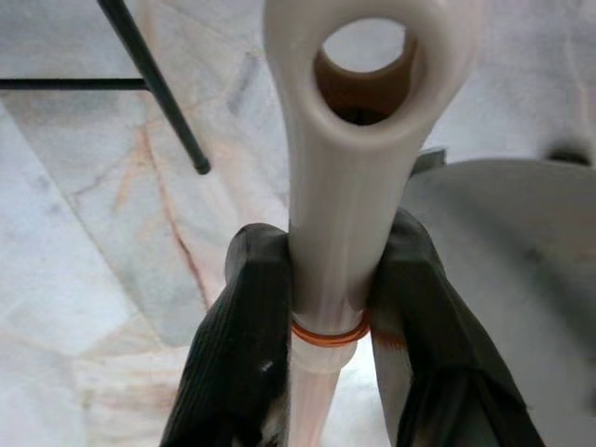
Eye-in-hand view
### Point column 209, row 168 — depth? No need to be exact.
0.63 m.

### Point column 110, row 253 — depth? No need to be exact.
0.68 m.

### Point column 491, row 46 — depth? No need to be exact.
0.57 m.

### Point column 28, row 201 — depth? No need to be exact.
0.67 m.

### Point column 367, row 193 — depth? No need to be exact.
0.06 m.

### Point column 319, row 229 — depth? No need to be exact.
0.07 m.

### From point column 319, row 229, how far is point column 110, row 253? No need to be exact.
0.70 m.

